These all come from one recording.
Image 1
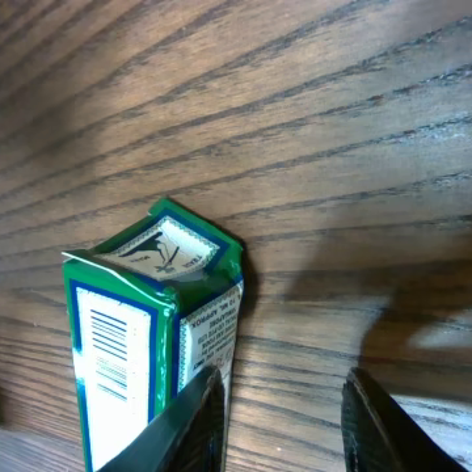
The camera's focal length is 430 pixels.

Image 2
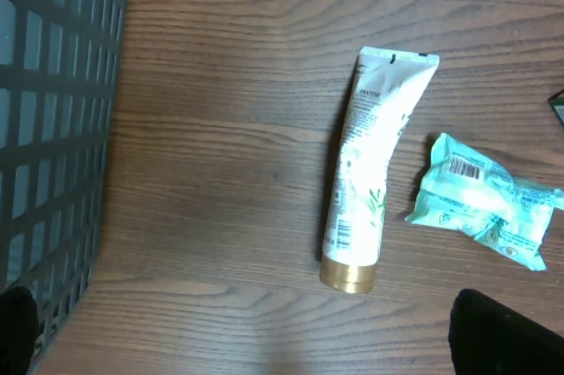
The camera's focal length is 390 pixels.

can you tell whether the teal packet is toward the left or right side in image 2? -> right
